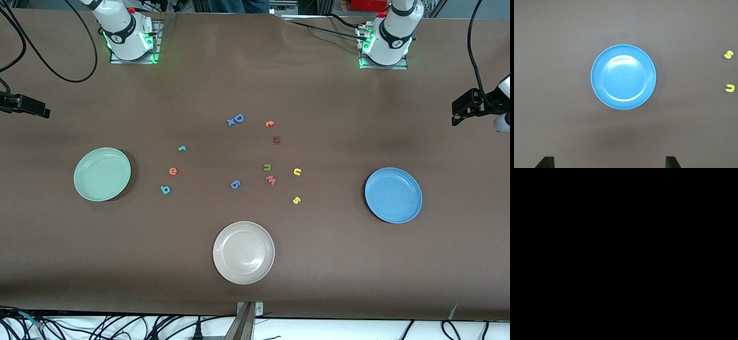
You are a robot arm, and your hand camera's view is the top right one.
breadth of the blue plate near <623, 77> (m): 0.200
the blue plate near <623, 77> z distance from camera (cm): 58.5
